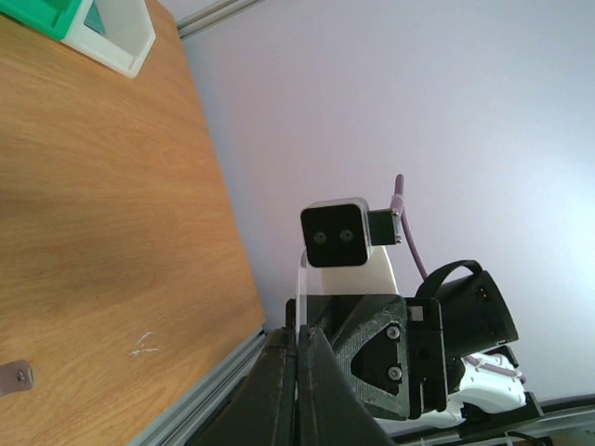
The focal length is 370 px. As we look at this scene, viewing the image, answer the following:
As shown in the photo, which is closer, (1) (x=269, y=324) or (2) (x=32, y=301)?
(2) (x=32, y=301)

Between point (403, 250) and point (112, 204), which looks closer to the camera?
point (112, 204)

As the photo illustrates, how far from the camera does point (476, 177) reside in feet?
2.303

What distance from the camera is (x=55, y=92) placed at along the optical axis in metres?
0.399

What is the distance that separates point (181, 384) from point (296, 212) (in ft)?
1.396

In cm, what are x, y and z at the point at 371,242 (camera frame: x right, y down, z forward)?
(4.9, 1.4, 23.1)

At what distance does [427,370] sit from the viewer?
211mm

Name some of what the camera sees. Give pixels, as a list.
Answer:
- card (299, 288)

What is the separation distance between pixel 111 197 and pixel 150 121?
0.620ft

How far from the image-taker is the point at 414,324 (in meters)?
0.219

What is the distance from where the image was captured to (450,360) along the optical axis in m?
0.284

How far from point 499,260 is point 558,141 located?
0.243m

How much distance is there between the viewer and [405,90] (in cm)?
73.0

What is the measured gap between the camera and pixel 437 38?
0.713 m

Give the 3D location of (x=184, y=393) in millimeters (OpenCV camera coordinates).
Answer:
(-135, 213, 444)

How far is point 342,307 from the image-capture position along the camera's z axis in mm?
224

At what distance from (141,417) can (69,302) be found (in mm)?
142

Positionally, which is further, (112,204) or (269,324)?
(269,324)
